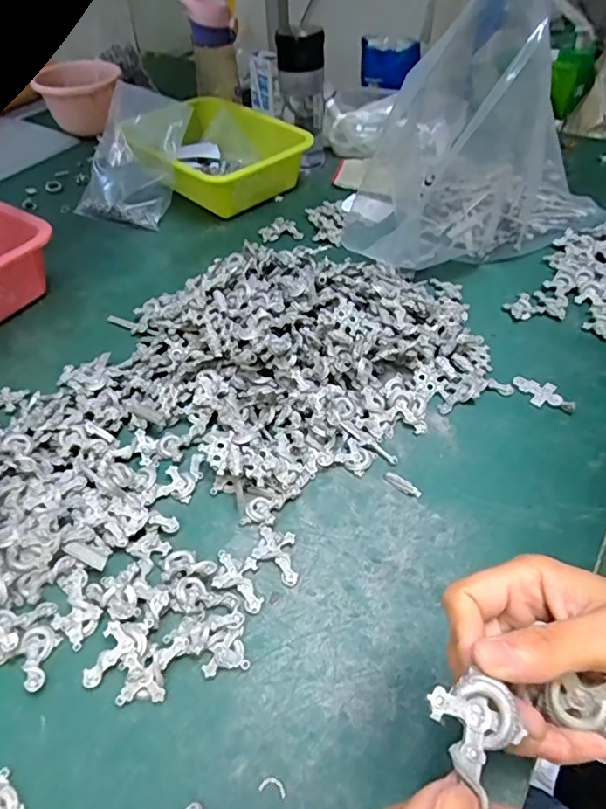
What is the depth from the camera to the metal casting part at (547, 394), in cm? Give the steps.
Edges: (516, 389), (574, 402)
Real span parallel to the image plane ≈ 5.4 cm
Span in pixels = sqrt((574 - 516)^2 + (402 - 389)^2) = 59 px
Focal length ≈ 530 px
Distance from the camera = focal length * real span / span in pixels = 530 * 5.4 / 59 = 48.5 cm
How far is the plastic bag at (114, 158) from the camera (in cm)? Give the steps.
Edges: (159, 94), (118, 222)
Real span parallel to the image plane ≈ 19.1 cm
Span in pixels = sqrt((159 - 118)^2 + (222 - 94)^2) = 134 px
Distance from the camera = focal length * real span / span in pixels = 530 * 19.1 / 134 = 75.5 cm
